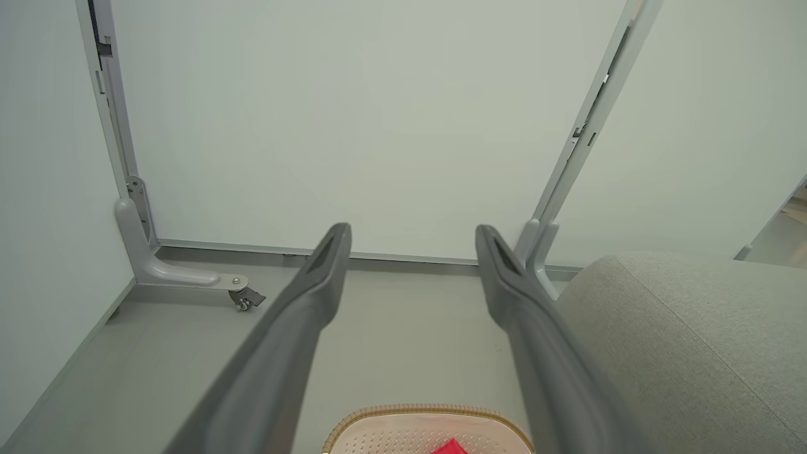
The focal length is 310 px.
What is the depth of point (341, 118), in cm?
64.8
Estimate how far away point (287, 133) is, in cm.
64.5
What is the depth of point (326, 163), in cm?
69.3
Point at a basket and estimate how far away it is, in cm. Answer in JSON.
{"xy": [429, 425], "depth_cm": 45.7}
